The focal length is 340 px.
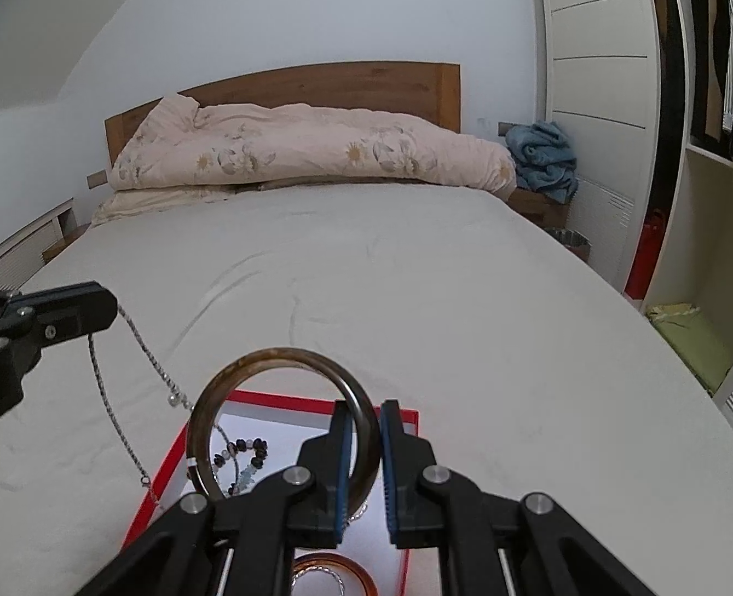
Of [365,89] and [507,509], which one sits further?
[365,89]

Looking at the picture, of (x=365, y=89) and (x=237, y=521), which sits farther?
(x=365, y=89)

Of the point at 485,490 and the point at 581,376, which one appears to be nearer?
the point at 485,490

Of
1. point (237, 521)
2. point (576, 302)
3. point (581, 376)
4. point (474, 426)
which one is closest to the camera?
point (237, 521)

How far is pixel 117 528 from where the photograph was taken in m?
0.179

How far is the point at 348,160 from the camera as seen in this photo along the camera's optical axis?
105.1 cm

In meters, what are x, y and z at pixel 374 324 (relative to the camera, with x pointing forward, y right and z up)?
(0.431, 0.010, -0.034)

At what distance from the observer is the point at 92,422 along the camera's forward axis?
278 millimetres

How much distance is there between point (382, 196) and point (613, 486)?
2.995 feet

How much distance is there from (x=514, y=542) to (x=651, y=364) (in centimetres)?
45.3

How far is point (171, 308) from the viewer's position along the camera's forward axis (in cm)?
48.8

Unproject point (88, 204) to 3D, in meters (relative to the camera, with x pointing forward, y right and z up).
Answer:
(1.454, -1.663, 0.601)

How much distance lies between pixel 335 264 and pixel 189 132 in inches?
45.74

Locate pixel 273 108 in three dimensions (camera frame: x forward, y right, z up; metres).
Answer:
(1.232, -0.392, 0.811)

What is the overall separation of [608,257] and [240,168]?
1.437m

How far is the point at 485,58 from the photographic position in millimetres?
1255

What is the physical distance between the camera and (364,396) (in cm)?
11.1

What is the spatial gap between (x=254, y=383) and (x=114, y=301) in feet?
0.809

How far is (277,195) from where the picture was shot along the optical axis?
1.057 meters

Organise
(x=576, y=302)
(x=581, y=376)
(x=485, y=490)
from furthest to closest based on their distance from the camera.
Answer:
(x=576, y=302) → (x=581, y=376) → (x=485, y=490)

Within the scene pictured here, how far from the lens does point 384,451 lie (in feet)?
0.298

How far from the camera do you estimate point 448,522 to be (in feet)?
0.192

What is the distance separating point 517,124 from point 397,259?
1396 millimetres
